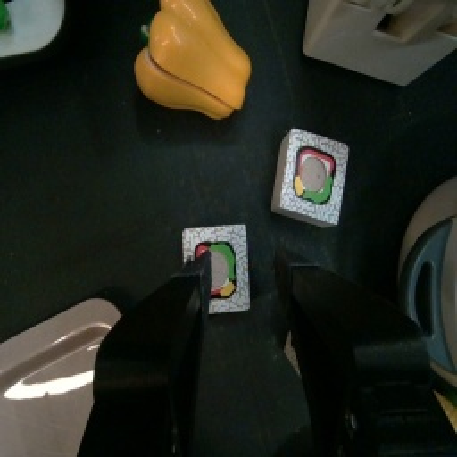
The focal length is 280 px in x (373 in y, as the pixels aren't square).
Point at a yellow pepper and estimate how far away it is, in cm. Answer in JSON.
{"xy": [191, 61], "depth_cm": 15.0}
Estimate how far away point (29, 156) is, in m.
0.170
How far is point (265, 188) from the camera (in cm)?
18.2
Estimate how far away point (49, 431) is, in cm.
16.3
